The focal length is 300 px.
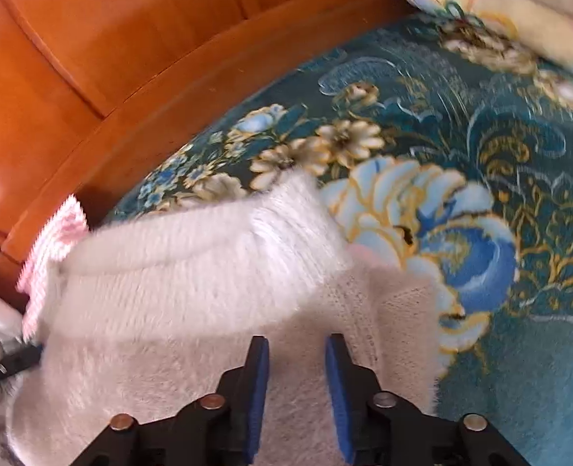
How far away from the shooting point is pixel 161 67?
0.359 m

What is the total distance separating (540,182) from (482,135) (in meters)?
0.080

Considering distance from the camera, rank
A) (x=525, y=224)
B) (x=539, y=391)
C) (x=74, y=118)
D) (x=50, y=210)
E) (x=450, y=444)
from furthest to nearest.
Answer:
1. (x=50, y=210)
2. (x=74, y=118)
3. (x=525, y=224)
4. (x=539, y=391)
5. (x=450, y=444)

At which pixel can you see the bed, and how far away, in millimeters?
(543,323), 142 millimeters

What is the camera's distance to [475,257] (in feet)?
0.628

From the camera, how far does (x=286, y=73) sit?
17.93 inches

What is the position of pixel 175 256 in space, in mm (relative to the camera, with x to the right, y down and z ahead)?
(-75, 15, 194)

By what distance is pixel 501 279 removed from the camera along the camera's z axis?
17.3cm

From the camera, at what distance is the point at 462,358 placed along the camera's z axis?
0.517 feet

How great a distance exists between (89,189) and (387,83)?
46.2 cm

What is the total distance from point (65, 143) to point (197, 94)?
21.5 centimetres

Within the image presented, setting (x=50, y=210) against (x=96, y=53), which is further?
(x=50, y=210)

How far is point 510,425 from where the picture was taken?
117 mm

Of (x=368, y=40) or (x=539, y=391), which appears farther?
(x=368, y=40)

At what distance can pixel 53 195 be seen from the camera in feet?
1.216

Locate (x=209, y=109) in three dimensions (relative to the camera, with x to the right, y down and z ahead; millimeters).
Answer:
(-121, -197, 437)

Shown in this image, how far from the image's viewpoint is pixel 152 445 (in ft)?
0.187

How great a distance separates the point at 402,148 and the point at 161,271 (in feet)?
0.793
